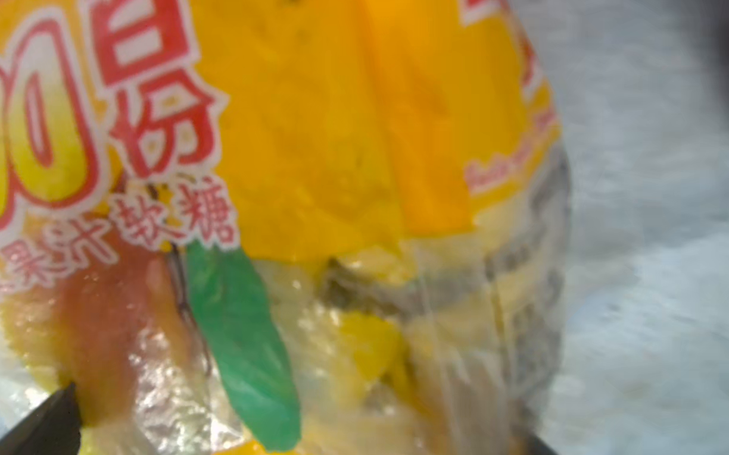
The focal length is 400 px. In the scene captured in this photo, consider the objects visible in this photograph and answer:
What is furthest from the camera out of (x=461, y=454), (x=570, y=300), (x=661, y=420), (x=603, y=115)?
(x=661, y=420)

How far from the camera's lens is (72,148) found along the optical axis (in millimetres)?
59

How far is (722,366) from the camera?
0.133 metres

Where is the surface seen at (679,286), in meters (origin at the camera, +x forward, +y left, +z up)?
(0.120, -0.074, -0.012)

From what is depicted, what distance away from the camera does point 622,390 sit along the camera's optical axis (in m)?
0.140

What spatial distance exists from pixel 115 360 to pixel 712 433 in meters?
0.164

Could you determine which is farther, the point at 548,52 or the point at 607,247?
the point at 607,247

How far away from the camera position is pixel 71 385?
7.6cm

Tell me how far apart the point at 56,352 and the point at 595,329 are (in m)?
0.135

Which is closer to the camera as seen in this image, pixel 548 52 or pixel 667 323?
pixel 548 52

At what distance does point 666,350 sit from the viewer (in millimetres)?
131

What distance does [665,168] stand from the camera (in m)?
0.104

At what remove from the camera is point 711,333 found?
12.7 centimetres

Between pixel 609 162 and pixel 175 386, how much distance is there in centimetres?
10.3

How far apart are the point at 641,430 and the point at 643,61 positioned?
10.6 centimetres

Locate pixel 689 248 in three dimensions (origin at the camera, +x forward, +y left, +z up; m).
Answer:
(0.115, -0.074, -0.004)

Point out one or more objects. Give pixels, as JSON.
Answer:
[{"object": "yellow pack", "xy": [254, 105]}]

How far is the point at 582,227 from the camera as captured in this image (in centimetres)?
11.3
